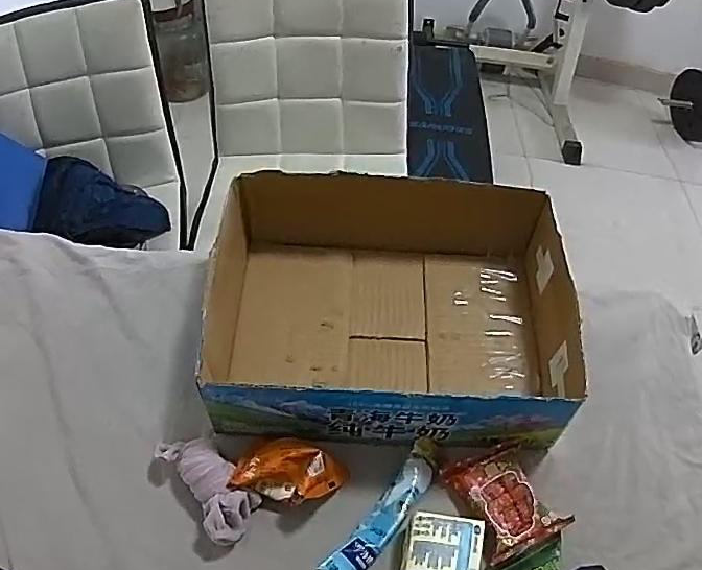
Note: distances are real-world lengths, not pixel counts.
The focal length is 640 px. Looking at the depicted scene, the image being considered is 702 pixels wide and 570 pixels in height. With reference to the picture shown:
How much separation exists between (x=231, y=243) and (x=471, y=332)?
0.254 metres

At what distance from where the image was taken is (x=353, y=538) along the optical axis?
496 mm

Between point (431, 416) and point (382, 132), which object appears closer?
point (431, 416)

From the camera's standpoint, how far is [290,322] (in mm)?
638

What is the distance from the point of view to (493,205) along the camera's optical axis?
640 mm

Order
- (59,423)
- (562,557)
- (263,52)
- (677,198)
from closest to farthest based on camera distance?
(562,557) → (59,423) → (263,52) → (677,198)

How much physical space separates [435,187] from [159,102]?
2.240 feet

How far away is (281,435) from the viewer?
556mm

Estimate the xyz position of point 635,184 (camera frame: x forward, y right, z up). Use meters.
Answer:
(1.909, 0.912, 0.346)

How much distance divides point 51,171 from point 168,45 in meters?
1.100

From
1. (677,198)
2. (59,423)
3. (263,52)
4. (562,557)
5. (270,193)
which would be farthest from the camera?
(677,198)

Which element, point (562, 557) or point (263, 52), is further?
point (263, 52)

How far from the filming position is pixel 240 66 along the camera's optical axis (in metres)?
1.138

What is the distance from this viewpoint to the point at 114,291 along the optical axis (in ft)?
2.161

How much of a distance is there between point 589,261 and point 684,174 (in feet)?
2.190

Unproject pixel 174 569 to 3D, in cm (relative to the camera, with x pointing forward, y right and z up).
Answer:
(47.7, -14.4, -23.3)

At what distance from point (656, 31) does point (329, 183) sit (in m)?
2.082

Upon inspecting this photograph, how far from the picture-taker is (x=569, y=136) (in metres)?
1.983

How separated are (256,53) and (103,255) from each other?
593 mm

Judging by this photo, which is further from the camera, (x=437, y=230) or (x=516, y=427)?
(x=437, y=230)

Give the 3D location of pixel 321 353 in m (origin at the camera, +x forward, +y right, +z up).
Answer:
(0.618, -0.029, -0.066)

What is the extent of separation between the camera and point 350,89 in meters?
1.182

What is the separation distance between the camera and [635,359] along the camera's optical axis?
634 mm
